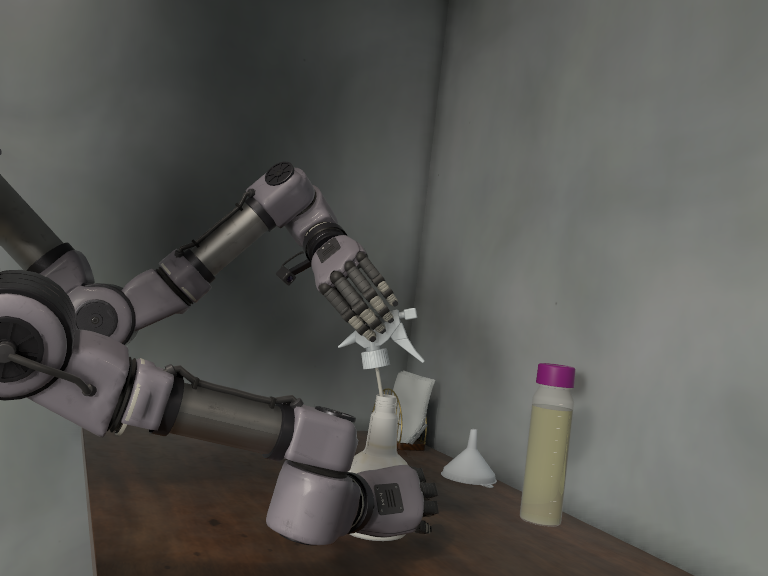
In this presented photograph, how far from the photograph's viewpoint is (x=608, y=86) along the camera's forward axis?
1.144 meters

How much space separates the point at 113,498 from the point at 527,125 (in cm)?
96.4

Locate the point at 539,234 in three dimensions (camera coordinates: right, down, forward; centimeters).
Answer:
(28.3, -9.7, 126.6)

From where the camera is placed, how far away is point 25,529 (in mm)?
1346

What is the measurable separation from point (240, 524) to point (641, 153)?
783 millimetres

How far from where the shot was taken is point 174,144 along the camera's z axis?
144.4 cm

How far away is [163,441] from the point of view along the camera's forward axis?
1.280 meters

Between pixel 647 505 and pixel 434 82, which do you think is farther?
pixel 434 82

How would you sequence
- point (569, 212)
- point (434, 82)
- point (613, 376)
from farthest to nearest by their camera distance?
point (434, 82) → point (569, 212) → point (613, 376)

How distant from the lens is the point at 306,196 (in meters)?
0.978

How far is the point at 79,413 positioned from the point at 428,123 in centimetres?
126.6

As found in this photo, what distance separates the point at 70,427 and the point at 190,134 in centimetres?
64.0

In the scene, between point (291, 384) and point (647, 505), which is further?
point (291, 384)

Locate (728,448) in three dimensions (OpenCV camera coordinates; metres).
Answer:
(0.429, 0.200, 0.866)

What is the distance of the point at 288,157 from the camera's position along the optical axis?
1.546 meters

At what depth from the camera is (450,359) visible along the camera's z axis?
150.0cm

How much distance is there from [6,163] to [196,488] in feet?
2.477

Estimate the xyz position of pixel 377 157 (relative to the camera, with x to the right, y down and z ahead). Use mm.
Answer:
(-15, -307, 1636)

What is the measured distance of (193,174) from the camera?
1462 mm

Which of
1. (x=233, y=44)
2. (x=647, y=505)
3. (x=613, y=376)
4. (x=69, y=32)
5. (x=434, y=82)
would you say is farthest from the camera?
(x=434, y=82)

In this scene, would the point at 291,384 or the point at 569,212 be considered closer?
the point at 569,212

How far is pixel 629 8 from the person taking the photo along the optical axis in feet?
3.674

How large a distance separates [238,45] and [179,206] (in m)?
0.372
